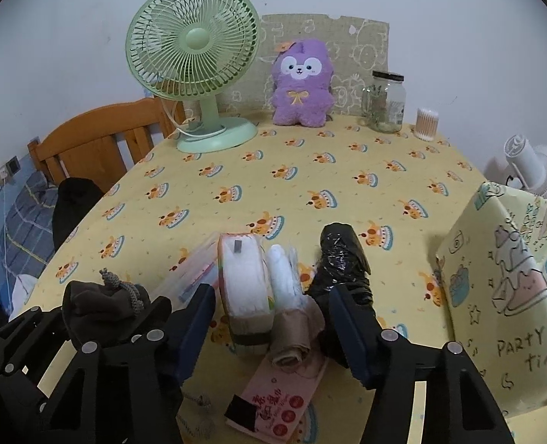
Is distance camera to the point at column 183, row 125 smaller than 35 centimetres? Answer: No
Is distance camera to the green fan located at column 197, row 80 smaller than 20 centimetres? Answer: No
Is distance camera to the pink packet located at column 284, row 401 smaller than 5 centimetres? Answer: No
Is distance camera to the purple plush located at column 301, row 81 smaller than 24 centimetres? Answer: No
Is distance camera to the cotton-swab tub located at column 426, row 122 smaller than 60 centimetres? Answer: Yes
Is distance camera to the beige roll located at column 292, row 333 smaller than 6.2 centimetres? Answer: No
